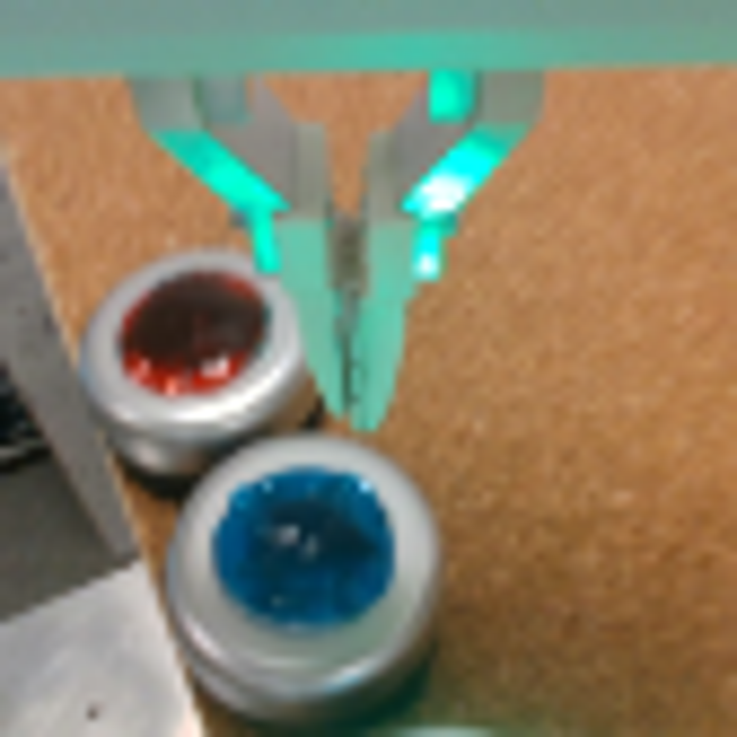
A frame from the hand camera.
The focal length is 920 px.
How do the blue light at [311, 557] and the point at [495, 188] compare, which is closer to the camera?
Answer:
The blue light at [311, 557].
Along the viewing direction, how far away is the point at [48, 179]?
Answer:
Approximately 14.2 in.
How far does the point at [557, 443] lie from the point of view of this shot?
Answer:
Approximately 11.1 in.
